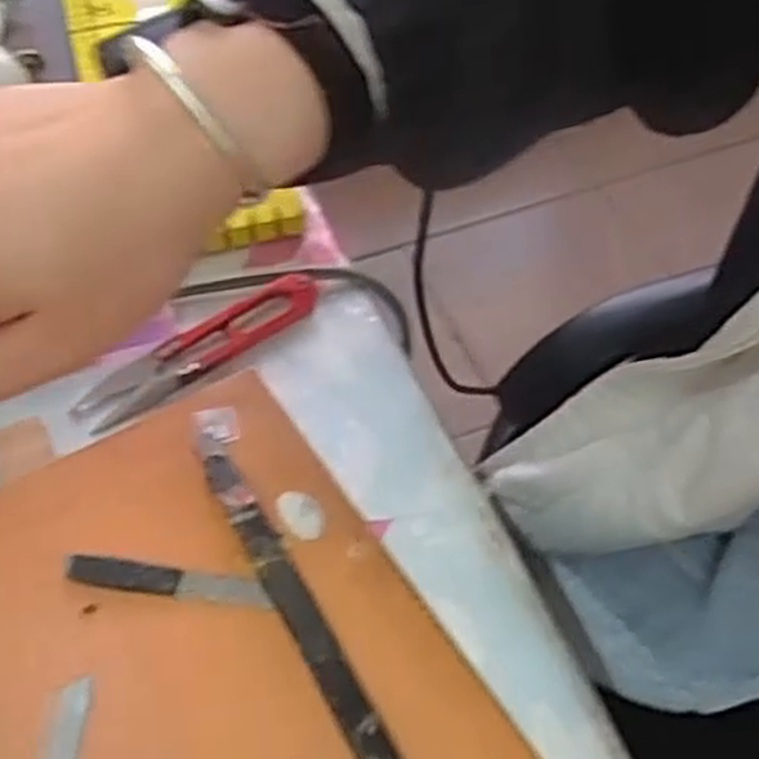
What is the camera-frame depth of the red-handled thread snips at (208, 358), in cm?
39.4
